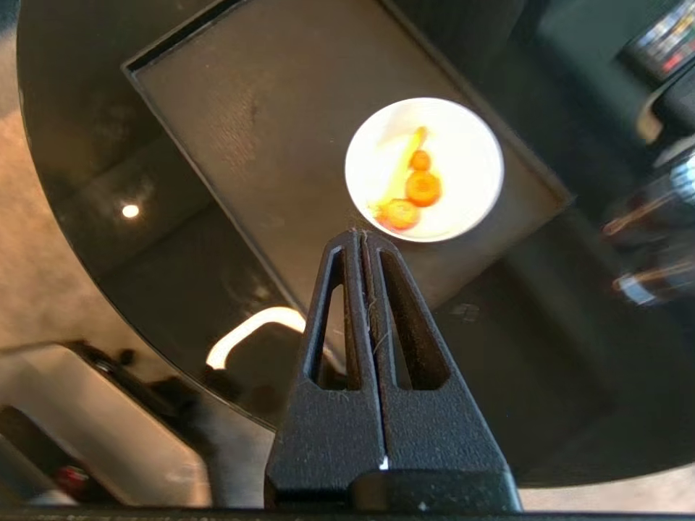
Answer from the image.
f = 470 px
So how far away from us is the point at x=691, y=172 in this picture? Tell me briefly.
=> Estimated at 41.5 centimeters.
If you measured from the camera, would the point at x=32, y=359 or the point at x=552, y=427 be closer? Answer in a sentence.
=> It looks like the point at x=552, y=427 is nearer.
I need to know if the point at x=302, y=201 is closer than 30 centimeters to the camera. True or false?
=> false
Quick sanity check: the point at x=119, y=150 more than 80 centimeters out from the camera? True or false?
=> false
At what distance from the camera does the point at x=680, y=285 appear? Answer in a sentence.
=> I'd estimate 41.0 centimeters.
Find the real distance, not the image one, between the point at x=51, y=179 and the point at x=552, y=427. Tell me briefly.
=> Around 51.1 centimeters.
